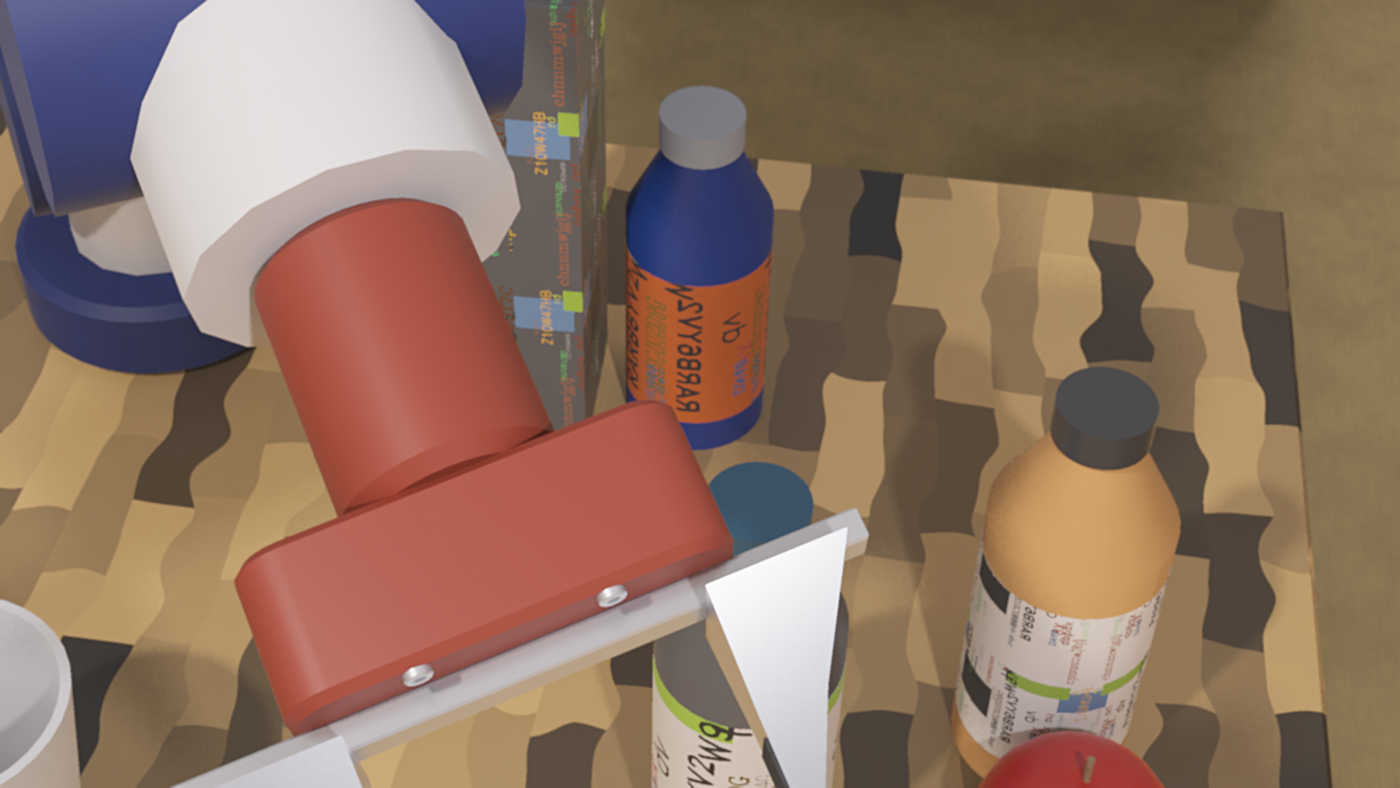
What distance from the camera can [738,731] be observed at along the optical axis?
0.631 metres

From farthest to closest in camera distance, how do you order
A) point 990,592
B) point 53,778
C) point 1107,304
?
point 1107,304
point 990,592
point 53,778

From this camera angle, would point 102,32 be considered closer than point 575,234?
Yes

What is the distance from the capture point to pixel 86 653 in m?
0.766

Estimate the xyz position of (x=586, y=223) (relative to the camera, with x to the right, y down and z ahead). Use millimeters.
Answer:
(-40, -60, 775)

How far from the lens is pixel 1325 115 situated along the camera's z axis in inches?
78.39

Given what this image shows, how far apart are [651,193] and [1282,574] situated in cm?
26.8

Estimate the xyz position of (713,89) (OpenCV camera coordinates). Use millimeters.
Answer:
(5, -106, 771)

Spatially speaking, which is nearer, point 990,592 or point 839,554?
point 839,554

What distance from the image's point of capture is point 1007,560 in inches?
26.24

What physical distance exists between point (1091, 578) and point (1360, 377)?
117.2 cm

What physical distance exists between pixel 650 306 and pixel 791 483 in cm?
20.2

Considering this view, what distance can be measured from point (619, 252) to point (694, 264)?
0.494 feet

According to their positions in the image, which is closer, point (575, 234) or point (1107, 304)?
point (575, 234)

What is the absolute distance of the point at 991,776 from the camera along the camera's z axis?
68.4 cm

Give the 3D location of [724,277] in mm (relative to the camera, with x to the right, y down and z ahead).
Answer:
(9, -41, 781)

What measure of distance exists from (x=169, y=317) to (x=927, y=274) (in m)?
0.307

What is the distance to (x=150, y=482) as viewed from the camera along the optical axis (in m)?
0.824

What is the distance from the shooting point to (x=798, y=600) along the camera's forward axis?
14.23 inches

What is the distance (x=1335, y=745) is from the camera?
1.495m

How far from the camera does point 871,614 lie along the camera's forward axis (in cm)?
78.6

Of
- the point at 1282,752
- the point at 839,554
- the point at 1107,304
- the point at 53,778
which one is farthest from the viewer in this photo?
the point at 1107,304

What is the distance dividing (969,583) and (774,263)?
7.29 inches
